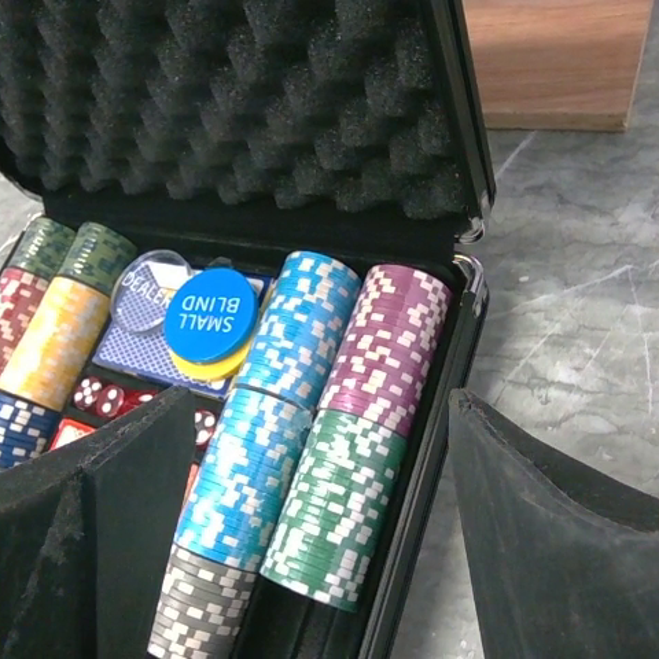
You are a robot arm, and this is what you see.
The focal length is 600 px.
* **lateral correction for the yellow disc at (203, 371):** left
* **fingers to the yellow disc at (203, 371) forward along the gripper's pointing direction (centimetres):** 8.5
